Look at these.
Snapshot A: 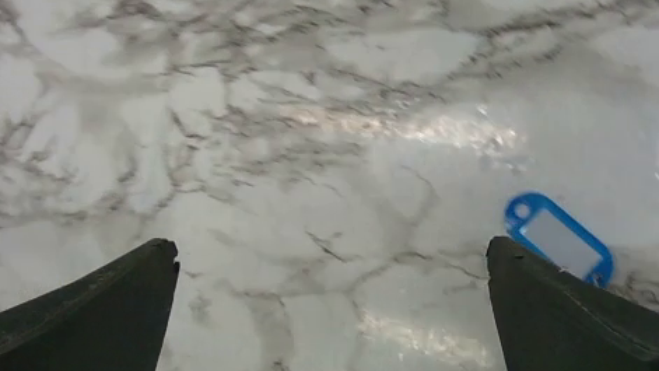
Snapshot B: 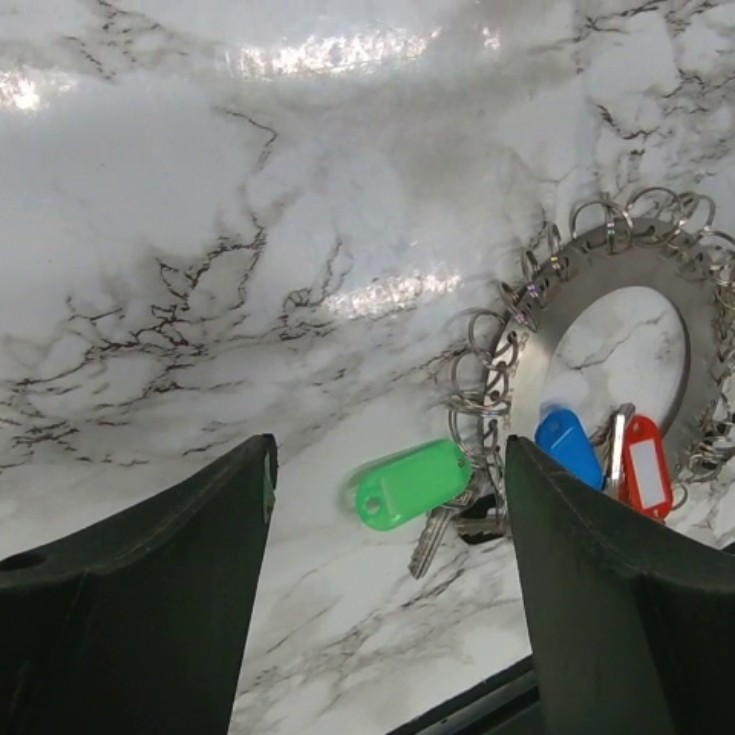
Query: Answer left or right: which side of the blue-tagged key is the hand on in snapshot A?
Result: left
